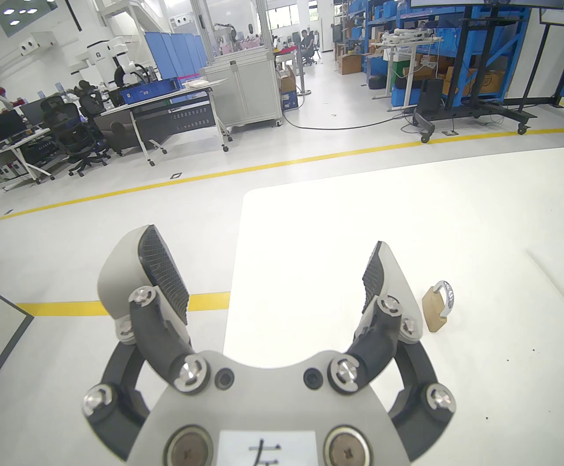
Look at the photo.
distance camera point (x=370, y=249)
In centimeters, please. 34.6
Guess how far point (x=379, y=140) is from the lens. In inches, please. 84.4
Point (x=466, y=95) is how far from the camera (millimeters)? 2133
